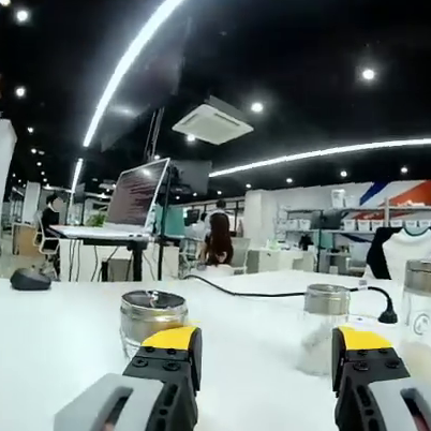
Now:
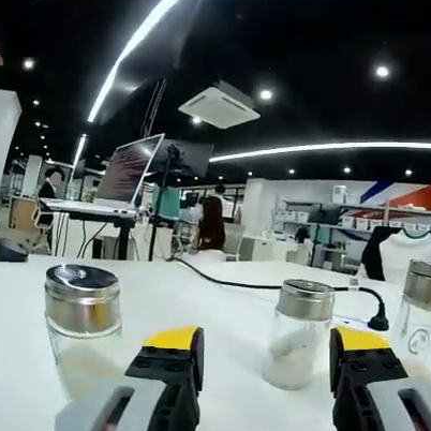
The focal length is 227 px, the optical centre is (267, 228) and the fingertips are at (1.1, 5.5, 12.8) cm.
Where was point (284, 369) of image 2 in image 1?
[315, 358]
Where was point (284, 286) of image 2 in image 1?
[308, 290]
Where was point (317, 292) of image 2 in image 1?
[337, 292]
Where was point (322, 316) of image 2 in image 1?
[341, 312]
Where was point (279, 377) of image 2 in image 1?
[310, 366]
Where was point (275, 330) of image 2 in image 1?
[305, 327]
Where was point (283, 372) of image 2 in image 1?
[314, 361]
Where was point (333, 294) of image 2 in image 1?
[349, 293]
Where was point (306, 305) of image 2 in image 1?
[329, 303]
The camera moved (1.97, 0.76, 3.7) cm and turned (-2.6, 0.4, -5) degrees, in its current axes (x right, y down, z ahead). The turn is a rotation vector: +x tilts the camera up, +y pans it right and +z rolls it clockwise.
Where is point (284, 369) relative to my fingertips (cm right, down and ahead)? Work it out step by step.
In image 1: (315, 358)
Lens distortion: too large to triangulate
Estimated depth ≈ 15.1 cm
Right of the camera ≈ 1.4 cm
Down from the camera ≈ 11.0 cm
From the fingertips = (right, down, depth) - fingertips = (1.4, 11.0, 15.1) - (1.1, 5.5, 12.8) = (0.3, 5.5, 2.3) cm
Between the fingers? no
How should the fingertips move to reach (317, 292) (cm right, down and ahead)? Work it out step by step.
In image 1: (337, 292)
Lens distortion: too large to triangulate
Estimated depth ≈ 15.9 cm
Right of the camera ≈ 3.7 cm
Down from the camera ≈ 4.7 cm
From the fingertips = (right, down, depth) - fingertips = (3.7, 4.7, 15.9) - (1.1, 5.5, 12.8) = (2.6, -0.8, 3.1) cm
Between the fingers? no
